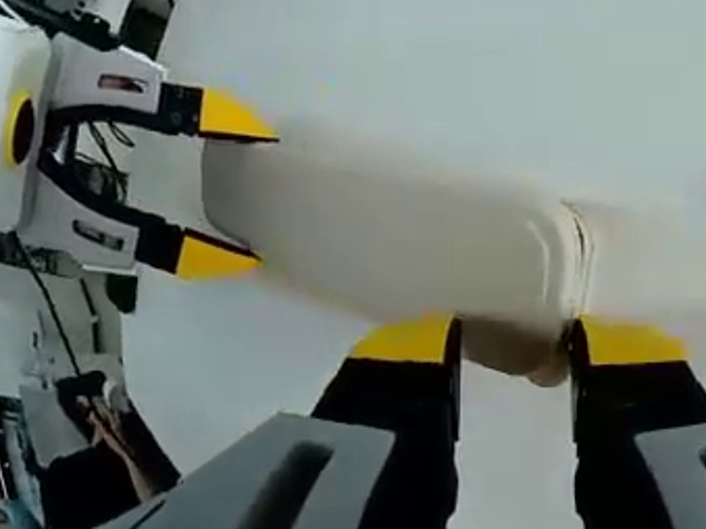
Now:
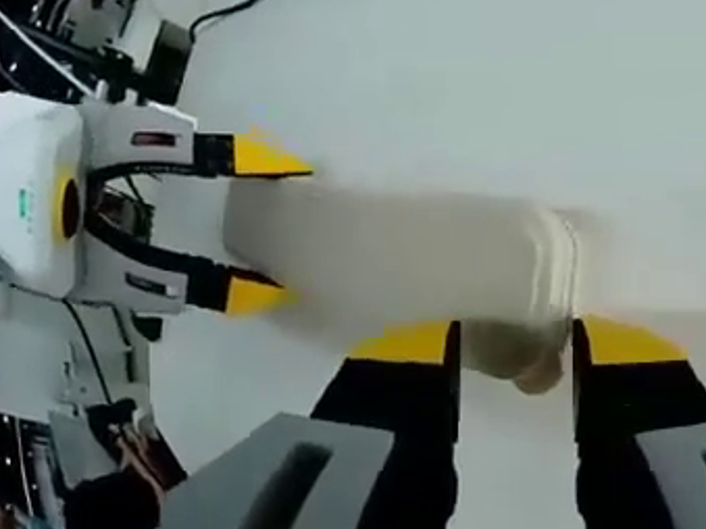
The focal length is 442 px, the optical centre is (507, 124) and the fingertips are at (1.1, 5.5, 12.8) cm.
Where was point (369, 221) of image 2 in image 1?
[355, 199]
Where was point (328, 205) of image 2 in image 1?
[311, 179]
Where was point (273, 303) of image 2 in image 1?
[242, 271]
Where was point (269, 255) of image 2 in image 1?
[247, 226]
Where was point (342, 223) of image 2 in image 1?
[327, 199]
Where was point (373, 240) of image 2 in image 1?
[360, 218]
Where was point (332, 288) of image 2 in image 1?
[314, 264]
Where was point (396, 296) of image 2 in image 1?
[386, 279]
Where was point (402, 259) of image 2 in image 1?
[387, 246]
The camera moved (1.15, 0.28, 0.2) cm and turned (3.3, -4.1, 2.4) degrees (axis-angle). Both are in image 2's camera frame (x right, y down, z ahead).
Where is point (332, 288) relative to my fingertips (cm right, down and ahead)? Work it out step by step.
Match in image 1: (314, 264)
Lens distortion: too large to triangulate
Depth ≈ 17.7 cm
Right of the camera ≈ -7.8 cm
Down from the camera ≈ 7.4 cm
Offset = (right, down, depth) - fingertips = (-7.8, 7.4, 17.7) - (1.1, 5.5, 12.8) = (-8.9, 1.9, 4.9) cm
Is that point where the fingertips would close? no
